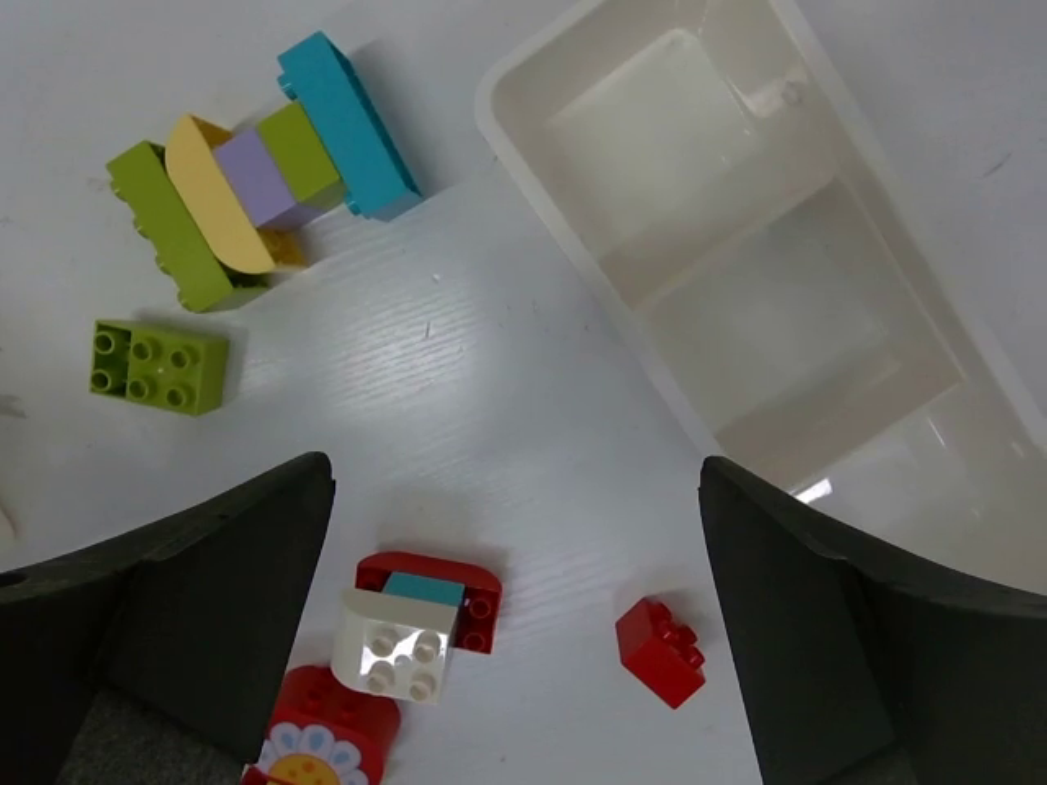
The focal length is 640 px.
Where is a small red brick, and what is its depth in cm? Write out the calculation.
Location: (661, 650)
Endpoints: (625, 615), (699, 689)
Apparent span = √((699 - 625)² + (689 - 615)²) = 105 px
Real span ≈ 4.2 cm
Distance from the camera = focal length · real span / apparent span = 640 · 4.2 / 105 = 25.6 cm
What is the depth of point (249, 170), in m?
0.23
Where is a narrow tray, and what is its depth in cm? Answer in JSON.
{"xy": [769, 246], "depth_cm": 25.7}
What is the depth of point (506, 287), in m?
0.27
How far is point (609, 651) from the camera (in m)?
0.30
